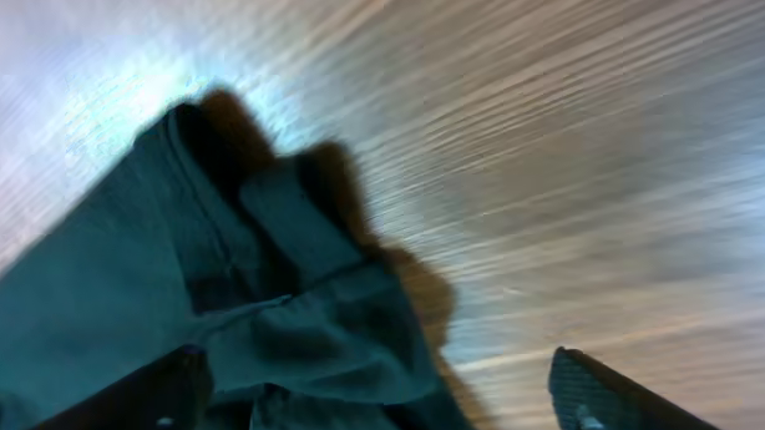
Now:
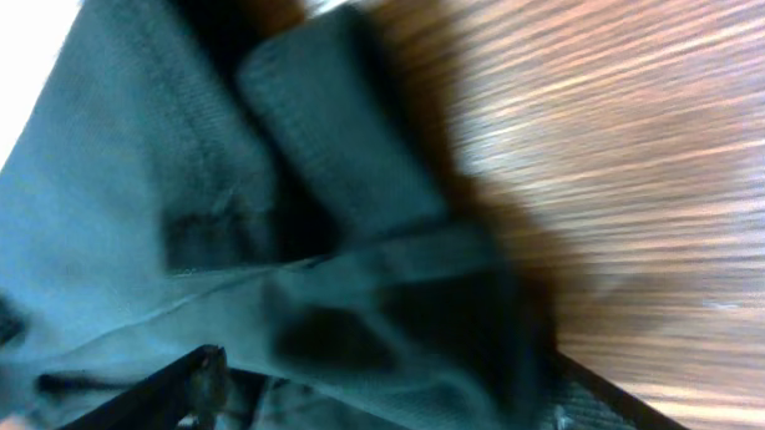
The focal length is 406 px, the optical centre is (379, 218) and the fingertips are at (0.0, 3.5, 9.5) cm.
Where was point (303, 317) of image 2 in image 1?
[283, 333]
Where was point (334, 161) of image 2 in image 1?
[296, 237]
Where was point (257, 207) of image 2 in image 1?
[249, 267]
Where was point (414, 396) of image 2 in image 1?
[357, 372]
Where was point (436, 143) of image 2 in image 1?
[353, 222]
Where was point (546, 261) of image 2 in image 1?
[423, 279]
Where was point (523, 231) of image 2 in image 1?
[408, 264]
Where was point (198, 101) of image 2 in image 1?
[213, 209]
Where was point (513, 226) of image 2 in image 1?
[402, 261]
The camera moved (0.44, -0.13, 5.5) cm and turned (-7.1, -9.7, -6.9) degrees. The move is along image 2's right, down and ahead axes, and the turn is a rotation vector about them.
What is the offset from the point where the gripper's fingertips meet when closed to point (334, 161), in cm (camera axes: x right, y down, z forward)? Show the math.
In image 1: (296, 237)
Lens distortion: small
Without the rotation = (296, 237) rotated by (7.1, 9.7, 6.9) degrees = (367, 181)
Parallax in x = 367 − 334 = 33 px
Pixels from centre = 367 − 379 = -12 px
Depth = (focal length × move right − pixels from centre × move ahead) / parallax = (406 × 0.44 − (-12) × 5.5) / 33 = (178.64 − (-66)) / 33 = 244.64 / 33 = 7.4 cm
Right of the camera = (x − centre x) × depth / focal length = (334 − 379) × 7.4 / 406 = -0.8 cm
Down from the camera = (y − centre y) × depth / focal length = (161 − 218) × 7.4 / 406 = -1.0 cm
From the fingertips = (right, down, depth) − fingertips = (-0.8, -1.0, 7.4) − (0.0, 3.5, 9.5) = (-0.8, -4.5, -2.1) cm
Is that point where the fingertips would close? no
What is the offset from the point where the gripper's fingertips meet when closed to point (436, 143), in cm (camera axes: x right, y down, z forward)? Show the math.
In image 1: (353, 222)
Lens distortion: small
Without the rotation = (353, 222) rotated by (7.1, 9.7, 6.9) degrees = (425, 172)
Parallax in y = 172 − 143 = 29 px
Pixels from centre = 172 − 218 = -46 px
Depth = (focal length × move down − pixels from centre × move ahead) / parallax = (406 × (-0.13) − (-46) × 5.5) / 29 = (-52.78 − (-253)) / 29 = 200.22 / 29 = 6.9 cm
Right of the camera = (x − centre x) × depth / focal length = (436 − 379) × 6.9 / 406 = 1.0 cm
Down from the camera = (y − centre y) × depth / focal length = (143 − 218) × 6.9 / 406 = -1.3 cm
From the fingertips = (right, down, depth) − fingertips = (1.0, -1.3, 6.9) − (0.0, 3.5, 9.5) = (1.0, -4.8, -2.6) cm
Is that point where the fingertips would close? no
